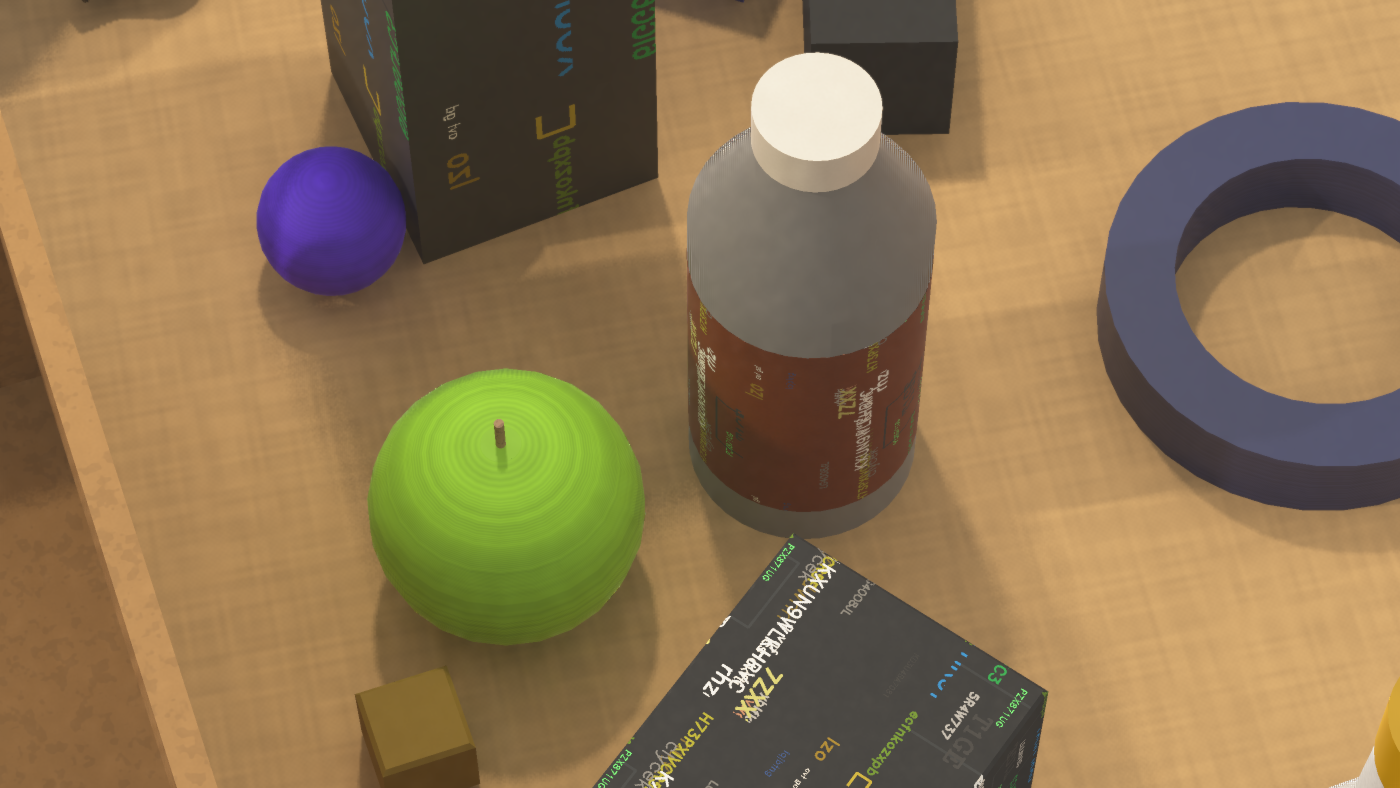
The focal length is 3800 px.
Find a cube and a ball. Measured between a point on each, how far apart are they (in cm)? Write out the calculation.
Cube: at (418, 733), depth ≈ 93.3 cm
Ball: at (331, 221), depth ≈ 99.3 cm
Offset in the image plane ≈ 13.1 cm
Depth offset = 99.3 - 93.3 = 6.0 cm
Straight-line distance = √(offset in the image plane² + depth offset²) = √(13.1² + 6.0²) = 14.4 cm
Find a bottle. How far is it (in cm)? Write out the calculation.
Pixel: (807, 306)
Edge pixels: (687, 296), (929, 296)
Size in the image = 929 - 687 = 242 px
Actual size ≈ 5.8 cm
Distance from the camera = focal length × actual size / size in the image = 3800 × 5.8 / 242 = 91.1 cm
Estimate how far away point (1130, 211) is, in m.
1.010
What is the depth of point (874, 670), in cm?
78.9
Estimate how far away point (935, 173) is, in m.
1.044
